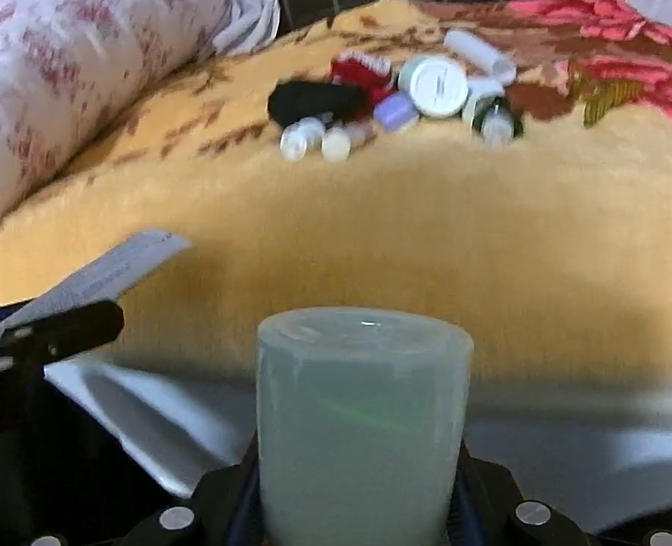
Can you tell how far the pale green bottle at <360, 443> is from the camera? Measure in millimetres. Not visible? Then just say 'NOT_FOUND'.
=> 79 millimetres
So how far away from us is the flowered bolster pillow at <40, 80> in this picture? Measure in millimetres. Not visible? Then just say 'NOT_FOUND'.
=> 403 millimetres
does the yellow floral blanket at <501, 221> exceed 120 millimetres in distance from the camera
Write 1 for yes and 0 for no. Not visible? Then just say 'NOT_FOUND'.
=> 1
